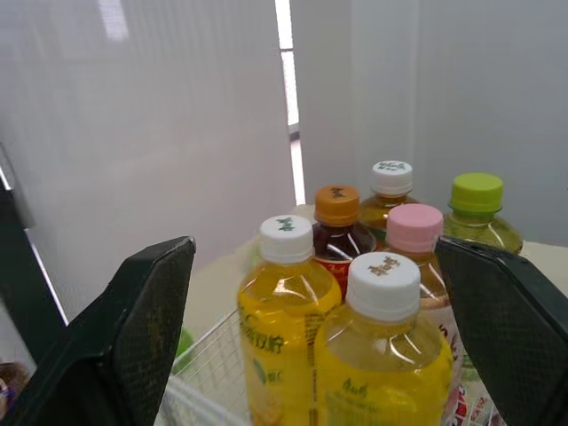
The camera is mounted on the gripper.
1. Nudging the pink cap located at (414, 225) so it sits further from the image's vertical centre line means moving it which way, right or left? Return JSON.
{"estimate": "right"}
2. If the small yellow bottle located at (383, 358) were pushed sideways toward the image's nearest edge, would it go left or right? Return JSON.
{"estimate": "right"}
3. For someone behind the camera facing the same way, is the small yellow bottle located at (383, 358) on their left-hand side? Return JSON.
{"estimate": "no"}
